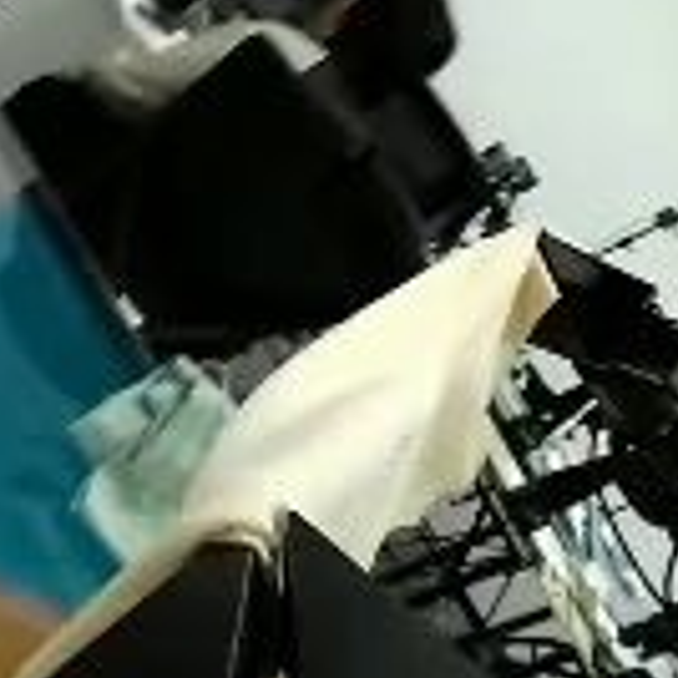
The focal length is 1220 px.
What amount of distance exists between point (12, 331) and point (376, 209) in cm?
80.3

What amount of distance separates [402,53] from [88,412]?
0.80 m

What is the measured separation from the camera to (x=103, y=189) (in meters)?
1.78

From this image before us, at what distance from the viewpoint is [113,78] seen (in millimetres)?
1838

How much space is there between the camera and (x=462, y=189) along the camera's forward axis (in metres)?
2.01

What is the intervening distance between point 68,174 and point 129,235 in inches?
5.08

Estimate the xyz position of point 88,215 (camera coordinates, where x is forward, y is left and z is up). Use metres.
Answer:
(1.806, 0.375, 0.186)

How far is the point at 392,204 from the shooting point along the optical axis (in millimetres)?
1765

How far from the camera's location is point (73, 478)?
1028mm

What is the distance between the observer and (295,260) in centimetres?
181.6

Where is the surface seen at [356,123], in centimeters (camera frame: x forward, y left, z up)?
(171.8, -2.4, 30.2)

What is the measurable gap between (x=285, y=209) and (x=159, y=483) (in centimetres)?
76.8

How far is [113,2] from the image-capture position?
7.177ft

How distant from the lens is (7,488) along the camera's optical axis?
0.92m

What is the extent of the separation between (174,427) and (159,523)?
88 mm

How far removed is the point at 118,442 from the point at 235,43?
2.708 ft

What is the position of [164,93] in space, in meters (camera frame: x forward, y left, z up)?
(1.760, 0.253, 0.356)

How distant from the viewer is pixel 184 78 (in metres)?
1.75
